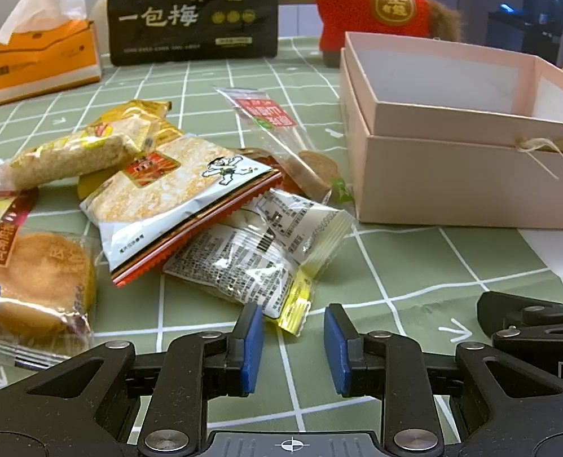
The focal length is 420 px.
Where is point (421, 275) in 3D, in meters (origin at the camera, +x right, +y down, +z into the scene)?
(0.067, 0.023, 0.195)

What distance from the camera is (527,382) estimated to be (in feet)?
0.242

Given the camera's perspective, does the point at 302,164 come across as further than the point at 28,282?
Yes

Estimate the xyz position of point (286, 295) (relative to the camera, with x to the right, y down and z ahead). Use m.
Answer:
(0.002, 0.029, 0.178)

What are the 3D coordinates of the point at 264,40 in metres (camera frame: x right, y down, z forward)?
(-0.023, -0.245, 0.512)

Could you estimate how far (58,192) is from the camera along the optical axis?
0.256 m

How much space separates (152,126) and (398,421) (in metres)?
0.241

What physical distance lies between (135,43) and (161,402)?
553 millimetres

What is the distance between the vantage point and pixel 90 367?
3.31 inches

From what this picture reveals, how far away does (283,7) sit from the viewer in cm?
120.1

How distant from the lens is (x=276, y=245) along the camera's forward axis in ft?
0.624

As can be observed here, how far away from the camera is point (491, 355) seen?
0.282ft

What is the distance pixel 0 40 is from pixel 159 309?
1.432 ft

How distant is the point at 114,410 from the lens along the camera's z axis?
0.244ft

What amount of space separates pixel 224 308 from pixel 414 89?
286mm

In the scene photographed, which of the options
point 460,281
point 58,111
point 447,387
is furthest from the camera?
point 58,111

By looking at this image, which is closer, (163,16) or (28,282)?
(28,282)

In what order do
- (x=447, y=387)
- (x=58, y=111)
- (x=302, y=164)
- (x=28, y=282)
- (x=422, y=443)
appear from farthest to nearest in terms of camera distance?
(x=58, y=111) → (x=302, y=164) → (x=28, y=282) → (x=447, y=387) → (x=422, y=443)

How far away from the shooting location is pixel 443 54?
1.128 ft

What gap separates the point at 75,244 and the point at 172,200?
0.173 ft

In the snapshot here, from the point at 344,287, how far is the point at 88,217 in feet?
0.473

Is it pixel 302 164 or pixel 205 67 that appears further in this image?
pixel 205 67

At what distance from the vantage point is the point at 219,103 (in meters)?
0.380
